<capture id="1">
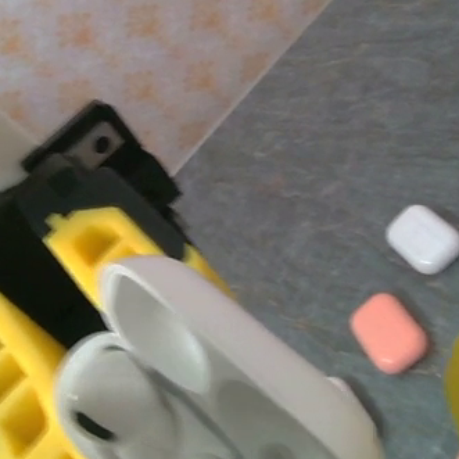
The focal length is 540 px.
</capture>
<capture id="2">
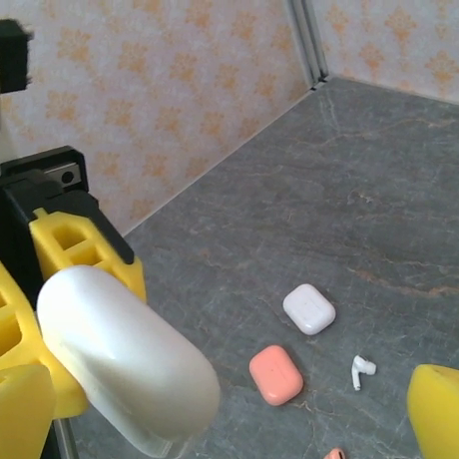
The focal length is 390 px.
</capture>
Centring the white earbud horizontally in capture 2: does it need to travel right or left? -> left
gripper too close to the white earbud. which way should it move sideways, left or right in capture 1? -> right
